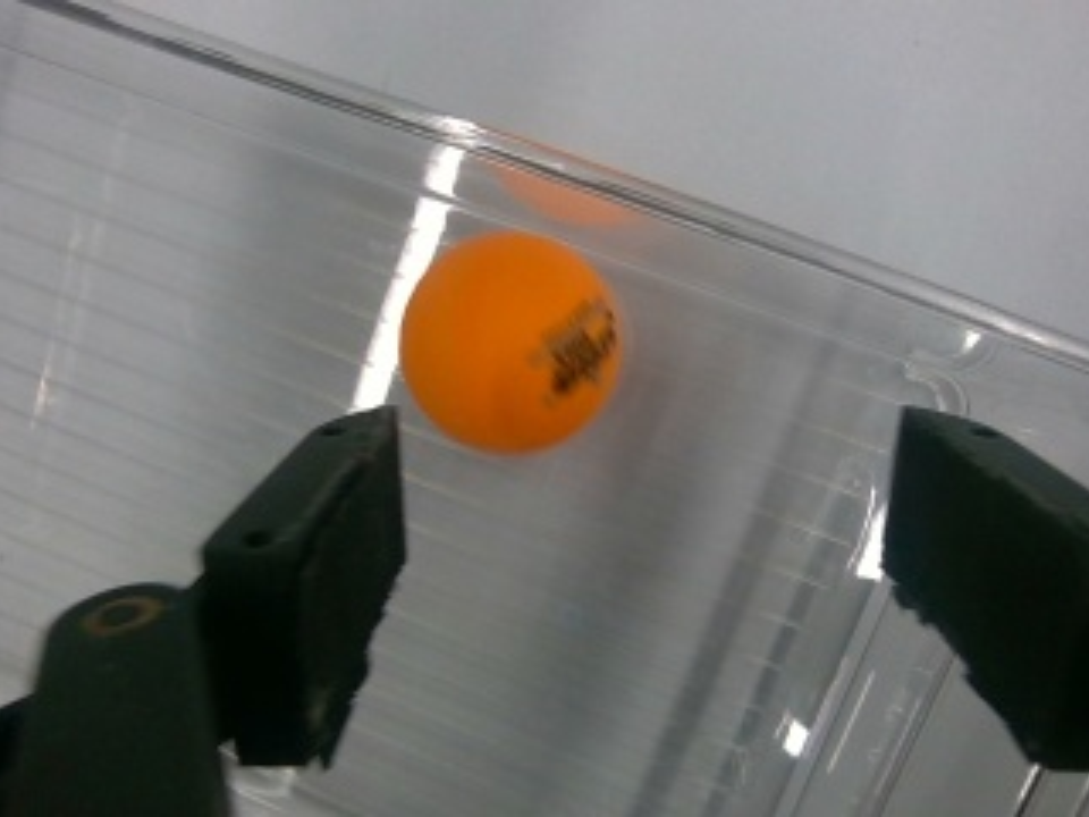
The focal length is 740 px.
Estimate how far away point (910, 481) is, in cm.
9.8
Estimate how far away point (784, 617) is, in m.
0.165
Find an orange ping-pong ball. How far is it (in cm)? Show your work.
Pixel: (512, 342)
Edges: (399, 343), (621, 343)
Size in the image = 621 − 399 = 222 px
Physical size ≈ 4.0 cm
Depth = focal length × physical size ÷ size in the image = 740 × 4.0 ÷ 222 = 13.3 cm
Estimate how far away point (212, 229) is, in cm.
17.1
